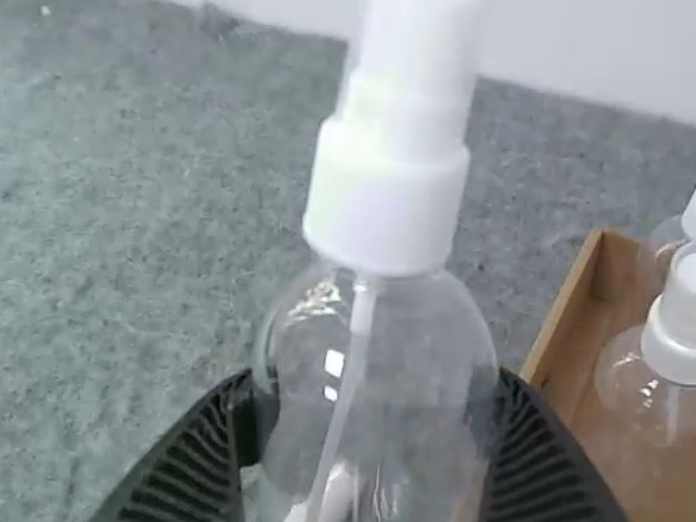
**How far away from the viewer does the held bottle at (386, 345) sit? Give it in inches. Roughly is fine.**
~4 inches

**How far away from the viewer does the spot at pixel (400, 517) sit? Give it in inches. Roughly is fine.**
~5 inches

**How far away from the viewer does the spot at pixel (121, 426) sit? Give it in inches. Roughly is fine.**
~14 inches

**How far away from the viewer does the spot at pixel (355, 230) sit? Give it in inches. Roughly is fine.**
~4 inches

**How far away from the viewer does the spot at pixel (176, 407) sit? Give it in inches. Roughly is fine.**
~14 inches

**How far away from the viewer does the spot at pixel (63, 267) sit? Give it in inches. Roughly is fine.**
~18 inches

